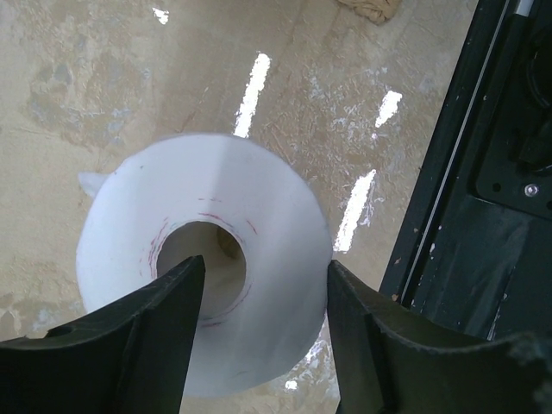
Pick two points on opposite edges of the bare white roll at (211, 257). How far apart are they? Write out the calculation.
Actual span ≈ 10.7 cm
Edge pixels: (111, 173), (312, 343)
Span in the image = √((312 - 111)² + (343 - 173)²) = 263 px
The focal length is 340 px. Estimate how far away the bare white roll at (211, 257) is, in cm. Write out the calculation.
Depth = focal length · actual span / span in the image = 340 · 10.7 / 263 = 13.8 cm
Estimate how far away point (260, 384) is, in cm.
13.8
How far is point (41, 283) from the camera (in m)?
0.259
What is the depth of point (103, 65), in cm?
24.7
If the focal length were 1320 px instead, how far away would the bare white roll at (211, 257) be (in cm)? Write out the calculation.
Depth = focal length · actual span / span in the image = 1320 · 10.7 / 263 = 53.7 cm
